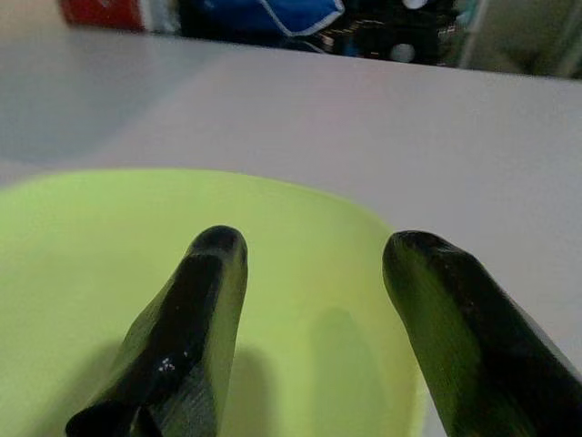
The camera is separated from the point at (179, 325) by 6.1 cm.
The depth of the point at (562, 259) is 19.1 cm.
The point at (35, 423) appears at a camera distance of 11.5 cm.
